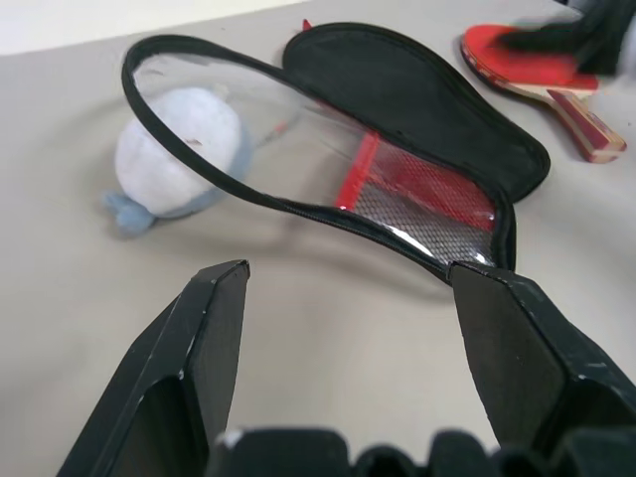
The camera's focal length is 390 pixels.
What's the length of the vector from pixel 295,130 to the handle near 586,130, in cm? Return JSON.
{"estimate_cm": 26.4}

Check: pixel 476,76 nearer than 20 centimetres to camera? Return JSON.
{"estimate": false}

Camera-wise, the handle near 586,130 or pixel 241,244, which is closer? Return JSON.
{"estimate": "pixel 241,244"}

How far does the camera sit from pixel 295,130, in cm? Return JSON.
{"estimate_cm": 30.2}

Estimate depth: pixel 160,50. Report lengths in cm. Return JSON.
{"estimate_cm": 23.3}

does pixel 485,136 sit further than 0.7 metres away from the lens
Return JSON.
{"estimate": false}

